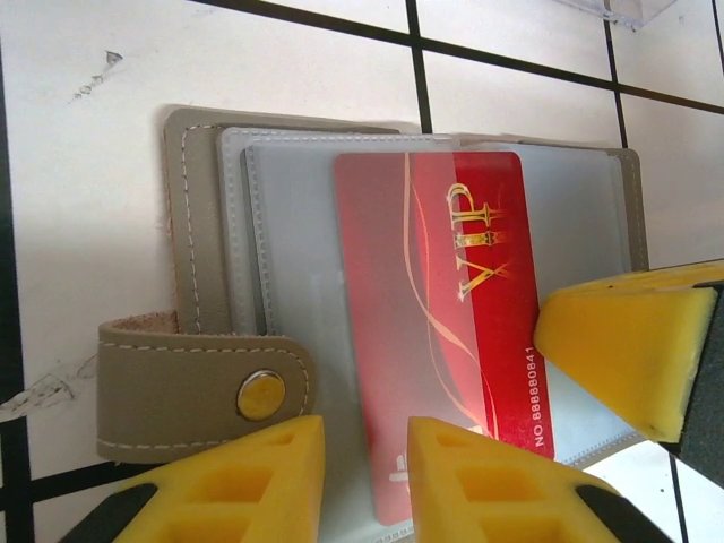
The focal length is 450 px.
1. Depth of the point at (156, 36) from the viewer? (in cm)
9.5
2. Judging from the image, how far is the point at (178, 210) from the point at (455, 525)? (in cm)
7.7
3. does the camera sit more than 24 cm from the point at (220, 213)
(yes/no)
No.
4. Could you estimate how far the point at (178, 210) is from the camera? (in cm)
9.3
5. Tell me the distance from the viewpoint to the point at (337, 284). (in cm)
9.8
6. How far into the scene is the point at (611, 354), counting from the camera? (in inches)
4.0
